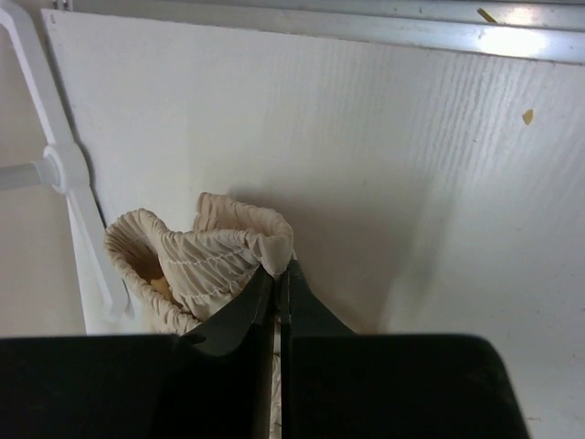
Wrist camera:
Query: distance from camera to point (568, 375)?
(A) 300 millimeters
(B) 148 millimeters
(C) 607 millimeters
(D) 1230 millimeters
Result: B
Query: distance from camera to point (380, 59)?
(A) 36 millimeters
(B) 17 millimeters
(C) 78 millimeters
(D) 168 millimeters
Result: D
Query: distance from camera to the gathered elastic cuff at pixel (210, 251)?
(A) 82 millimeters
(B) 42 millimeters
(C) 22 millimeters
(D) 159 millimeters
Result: D
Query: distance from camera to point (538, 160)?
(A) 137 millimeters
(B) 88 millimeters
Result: A
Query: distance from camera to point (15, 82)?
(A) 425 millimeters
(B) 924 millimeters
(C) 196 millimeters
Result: A
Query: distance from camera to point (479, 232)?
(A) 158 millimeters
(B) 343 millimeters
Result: A
